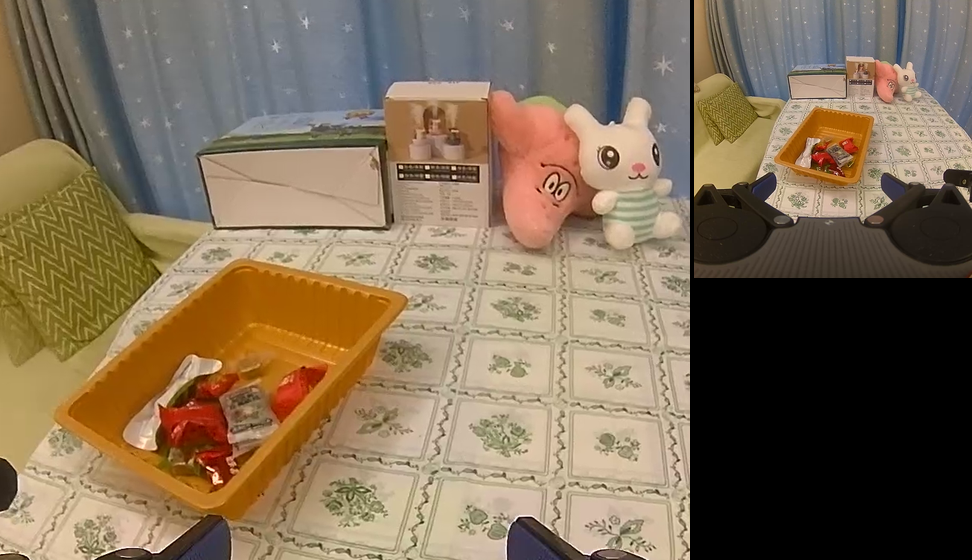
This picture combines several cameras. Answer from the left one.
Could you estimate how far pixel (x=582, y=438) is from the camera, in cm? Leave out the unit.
41.8

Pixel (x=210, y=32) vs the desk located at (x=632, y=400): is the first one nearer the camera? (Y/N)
N

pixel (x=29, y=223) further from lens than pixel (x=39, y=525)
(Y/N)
Y

